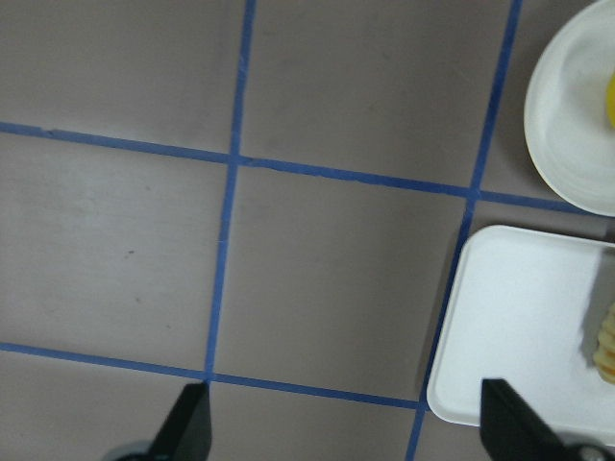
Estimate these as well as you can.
If the end effector travels 50 centimetres straight along where it's pointed, does it stop short of the plate @ (569,130)?
Answer:
No
How much left-right adjustment before the fingers are lined up with the plate @ (569,130)?
Answer:
Right 23 centimetres
